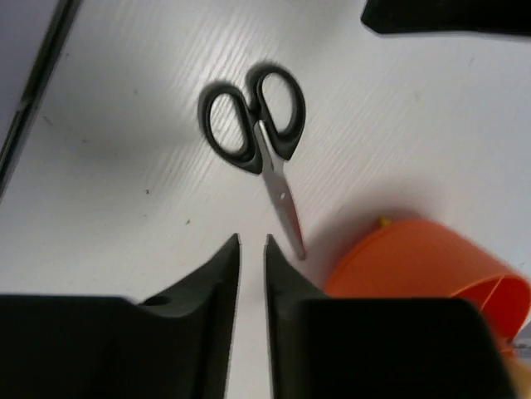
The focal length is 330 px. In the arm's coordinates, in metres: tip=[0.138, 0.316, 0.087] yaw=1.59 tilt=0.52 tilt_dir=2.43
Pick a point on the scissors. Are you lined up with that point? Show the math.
Scissors: pixel (268, 153)
Where the gripper would land: (214, 176)
Gap right in the image ≈ 0.036 m
Gap up in the image ≈ 0.011 m
Image right, in the arm's axes = (cos(yaw), sin(yaw)) = (cos(1.59), sin(1.59)) = (-0.019, 1.000)
Image up, in the arm's axes = (-sin(yaw), cos(yaw)) = (-1.000, -0.019)
Move = gap right × image right + gap up × image up = 0.036 × (-0.019, 1.000) + 0.011 × (-1.000, -0.019) = (-0.012, 0.036) m
Goal = tip + move = (0.138, 0.316) + (-0.012, 0.036) = (0.126, 0.352) m
Distance to move = √((-0.012)² + 0.036²) = 0.038 m
Lined up (within 0.02 m)? 0.038 ≥ 0.02, so no
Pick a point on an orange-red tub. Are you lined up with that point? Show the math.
Orange-red tub: pixel (423, 267)
Where the gripper would land: (214, 176)
Gap right in the image ≈ 0.126 m
Gap up in the image ≈ -0.058 m
Image right, in the arm's axes = (cos(yaw), sin(yaw)) = (cos(1.59), sin(1.59)) = (-0.019, 1.000)
Image up, in the arm's axes = (-sin(yaw), cos(yaw)) = (-1.000, -0.019)
Move = gap right × image right + gap up × image up = 0.126 × (-0.019, 1.000) + (-0.058) × (-1.000, -0.019) = (0.056, 0.127) m
Goal = tip + move = (0.138, 0.316) + (0.056, 0.127) = (0.194, 0.443) m
Distance to move = √(0.056² + 0.127²) = 0.139 m
Lined up (within 0.02 m)? 0.139 ≥ 0.02, so no
